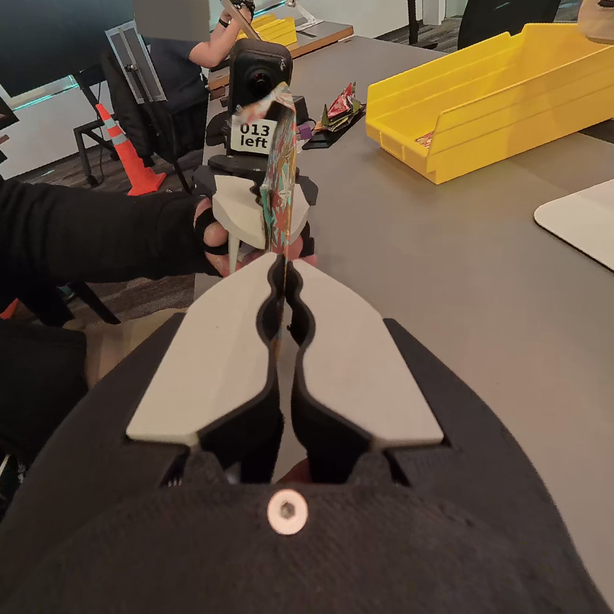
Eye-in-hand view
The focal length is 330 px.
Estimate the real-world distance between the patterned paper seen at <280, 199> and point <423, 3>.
229.1 inches.
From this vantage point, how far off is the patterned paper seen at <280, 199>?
5.9 inches.
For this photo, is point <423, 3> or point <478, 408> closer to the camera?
Point <478, 408>.
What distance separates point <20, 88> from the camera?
107.4 inches.
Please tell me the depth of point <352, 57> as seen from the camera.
46.8 inches.
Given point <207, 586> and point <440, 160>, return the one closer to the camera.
Point <207, 586>.
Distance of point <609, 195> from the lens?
14.4 inches.
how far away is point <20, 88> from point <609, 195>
166.8 inches.
